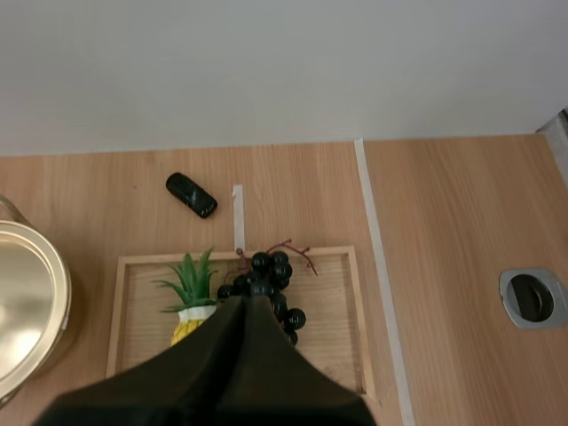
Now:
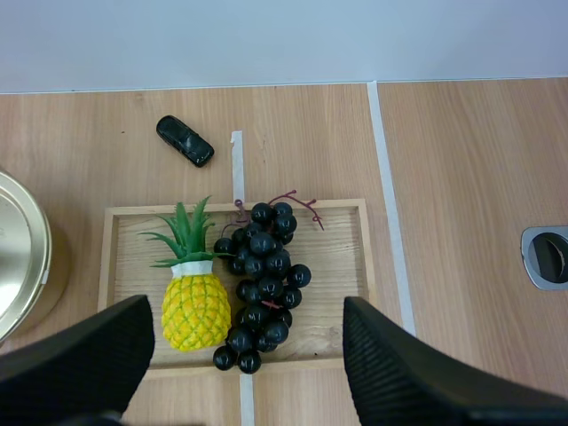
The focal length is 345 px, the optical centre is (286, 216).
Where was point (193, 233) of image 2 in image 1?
[198, 281]
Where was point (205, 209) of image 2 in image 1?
[209, 258]
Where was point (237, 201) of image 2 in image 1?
[238, 250]
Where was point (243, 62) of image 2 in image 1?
[244, 126]
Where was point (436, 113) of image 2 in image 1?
[416, 166]
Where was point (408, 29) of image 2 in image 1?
[387, 99]
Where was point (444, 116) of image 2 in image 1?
[424, 169]
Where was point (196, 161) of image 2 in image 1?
[201, 213]
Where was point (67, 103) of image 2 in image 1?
[85, 162]
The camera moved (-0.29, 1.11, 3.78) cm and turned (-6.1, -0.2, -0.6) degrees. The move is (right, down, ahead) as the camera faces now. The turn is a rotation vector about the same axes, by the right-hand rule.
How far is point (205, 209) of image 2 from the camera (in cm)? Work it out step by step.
Match in image 1: (209, 258)
Lens distortion: small
Without the rotation = (209, 258) rotated by (6.1, 0.2, 0.6) degrees = (211, 220)
Disparity in y = 220 - 209 = 11 px
Pixels from centre = 220 - 216 = 4 px
Depth = (focal length * move down - pixels from centre * move ahead) / disparity = (345 * 1.11 - 4 * 3.78) / 11 = (382.95 - 15.12) / 11 = 367.83 / 11 = 33.4 cm
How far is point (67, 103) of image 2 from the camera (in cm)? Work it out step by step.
Match in image 1: (85, 162)
Lens distortion: small
Without the rotation = (85, 162) rotated by (6.1, 0.2, 0.6) degrees = (83, 122)
Disparity in y = 122 - 103 = 19 px
Pixels from centre = 122 - 216 = -94 px
Depth = (focal length * move down - pixels from centre * move ahead) / disparity = (345 * 1.11 - (-94) * 3.78) / 19 = (382.95 - (-355.32)) / 19 = 738.27 / 19 = 38.9 cm
